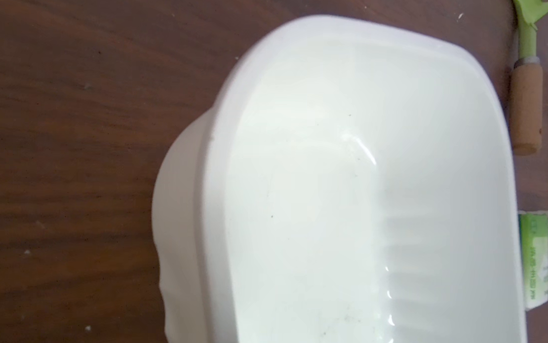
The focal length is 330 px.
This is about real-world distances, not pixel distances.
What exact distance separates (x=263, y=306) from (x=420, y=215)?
0.11 m

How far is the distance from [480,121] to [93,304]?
190 millimetres

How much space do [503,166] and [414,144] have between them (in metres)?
0.04

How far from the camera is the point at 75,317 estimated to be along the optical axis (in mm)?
103

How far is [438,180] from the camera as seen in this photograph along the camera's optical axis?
19.8 centimetres

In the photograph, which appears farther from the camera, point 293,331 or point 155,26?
point 293,331

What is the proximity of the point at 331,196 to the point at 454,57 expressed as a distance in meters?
0.08

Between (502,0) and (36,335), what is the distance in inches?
18.03

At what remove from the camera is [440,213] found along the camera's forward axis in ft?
0.66

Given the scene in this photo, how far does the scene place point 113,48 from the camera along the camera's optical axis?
11.8 centimetres

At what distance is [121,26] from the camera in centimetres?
12.1

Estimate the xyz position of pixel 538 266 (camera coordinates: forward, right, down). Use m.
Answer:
(0.314, 0.220, 0.076)

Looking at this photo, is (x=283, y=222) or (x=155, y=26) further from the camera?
(x=283, y=222)

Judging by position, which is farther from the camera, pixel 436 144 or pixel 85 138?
pixel 436 144

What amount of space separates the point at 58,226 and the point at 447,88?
0.573ft

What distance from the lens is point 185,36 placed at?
0.14 m

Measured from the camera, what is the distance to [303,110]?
0.17 m

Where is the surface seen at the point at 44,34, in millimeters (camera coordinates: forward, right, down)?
(103, -76, -42)

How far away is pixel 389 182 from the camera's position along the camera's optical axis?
20.8 cm

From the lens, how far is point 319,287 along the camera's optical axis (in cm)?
17.5

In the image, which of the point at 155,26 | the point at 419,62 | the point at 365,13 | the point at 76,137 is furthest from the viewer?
the point at 365,13

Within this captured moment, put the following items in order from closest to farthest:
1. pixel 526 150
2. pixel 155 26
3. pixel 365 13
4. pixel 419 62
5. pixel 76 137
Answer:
pixel 76 137 → pixel 155 26 → pixel 419 62 → pixel 365 13 → pixel 526 150

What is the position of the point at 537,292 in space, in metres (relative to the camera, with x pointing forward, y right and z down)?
(0.311, 0.217, 0.096)
